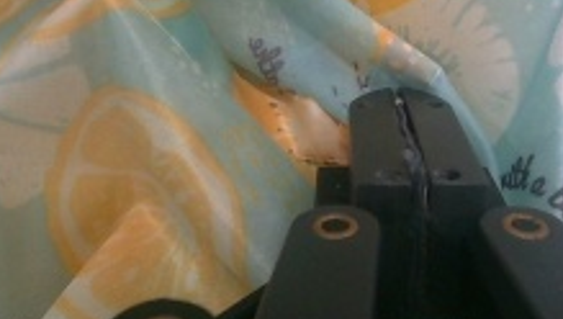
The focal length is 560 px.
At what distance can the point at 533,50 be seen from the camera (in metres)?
0.084

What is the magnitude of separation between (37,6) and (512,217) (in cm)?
10.7

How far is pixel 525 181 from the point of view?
85mm

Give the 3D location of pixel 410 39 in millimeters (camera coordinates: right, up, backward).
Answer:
(23, 21, -95)

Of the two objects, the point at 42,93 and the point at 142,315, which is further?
the point at 42,93

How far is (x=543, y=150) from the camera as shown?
0.084 m

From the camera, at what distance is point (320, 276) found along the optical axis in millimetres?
63

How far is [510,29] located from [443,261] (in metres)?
0.039

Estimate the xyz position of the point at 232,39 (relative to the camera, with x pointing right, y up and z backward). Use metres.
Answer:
(-0.009, 0.024, -0.110)

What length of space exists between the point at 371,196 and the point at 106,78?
54 millimetres

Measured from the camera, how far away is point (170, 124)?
0.097 meters

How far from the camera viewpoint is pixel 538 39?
0.274ft

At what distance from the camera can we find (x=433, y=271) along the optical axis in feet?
0.252

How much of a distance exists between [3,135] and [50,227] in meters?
0.019

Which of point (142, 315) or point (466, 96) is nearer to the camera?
point (142, 315)

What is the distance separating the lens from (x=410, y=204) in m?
0.076

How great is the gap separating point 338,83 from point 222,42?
26 mm

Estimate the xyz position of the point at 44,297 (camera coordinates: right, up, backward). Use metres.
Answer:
(-0.037, -0.022, -0.096)

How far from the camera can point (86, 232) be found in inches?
3.83

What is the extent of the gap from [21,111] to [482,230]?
0.265ft

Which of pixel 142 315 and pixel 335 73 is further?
pixel 335 73
